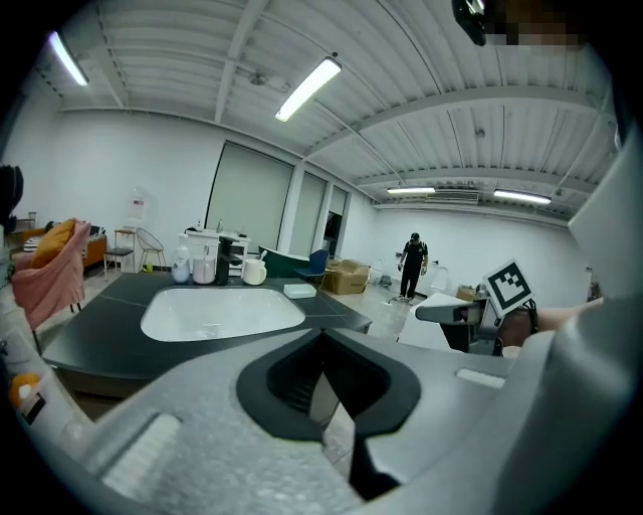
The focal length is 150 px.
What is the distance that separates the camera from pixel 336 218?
174.45 inches

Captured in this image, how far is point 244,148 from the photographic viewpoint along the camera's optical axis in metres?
2.426

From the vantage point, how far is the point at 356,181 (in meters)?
3.949

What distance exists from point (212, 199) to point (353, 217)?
365.2 centimetres

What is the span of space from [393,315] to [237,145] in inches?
166.33

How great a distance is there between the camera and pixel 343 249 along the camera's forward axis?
4439 mm

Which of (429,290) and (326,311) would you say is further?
(429,290)

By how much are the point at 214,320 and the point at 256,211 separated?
9.813 feet

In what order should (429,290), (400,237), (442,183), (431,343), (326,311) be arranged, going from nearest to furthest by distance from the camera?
(326,311) → (431,343) → (442,183) → (429,290) → (400,237)

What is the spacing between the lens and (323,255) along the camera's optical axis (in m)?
2.599

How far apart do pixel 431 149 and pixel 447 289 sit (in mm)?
3266

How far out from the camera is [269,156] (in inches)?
109.29

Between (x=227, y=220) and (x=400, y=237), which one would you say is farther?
(x=400, y=237)

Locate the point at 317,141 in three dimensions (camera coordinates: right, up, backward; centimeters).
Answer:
(-6.7, 227.6, -257.6)

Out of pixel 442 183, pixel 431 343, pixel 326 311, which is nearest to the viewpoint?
pixel 326 311

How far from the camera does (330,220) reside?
431.0cm

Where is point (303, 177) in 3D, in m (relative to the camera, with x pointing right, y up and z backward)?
(-0.420, 1.891, -3.385)

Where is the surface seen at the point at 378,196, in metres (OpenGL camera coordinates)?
(1.899, 1.983, -4.678)

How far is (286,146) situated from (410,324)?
11.503ft

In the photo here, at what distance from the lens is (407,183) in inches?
130.13

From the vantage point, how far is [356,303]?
2.603 m

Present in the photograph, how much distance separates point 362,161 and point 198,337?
3.775 meters

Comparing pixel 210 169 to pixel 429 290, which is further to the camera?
pixel 429 290
